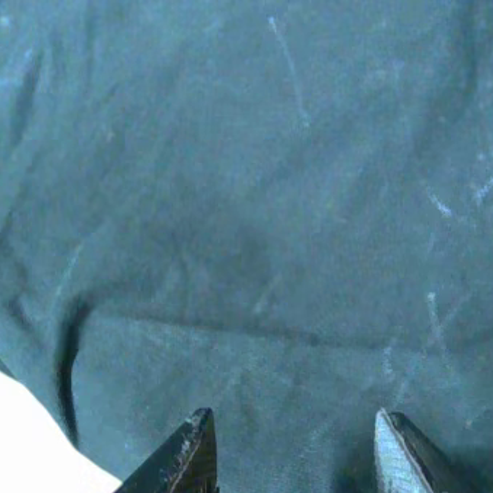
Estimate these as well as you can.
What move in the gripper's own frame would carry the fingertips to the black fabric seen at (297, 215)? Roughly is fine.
0 cm to the left; 1 cm up; 9 cm forward

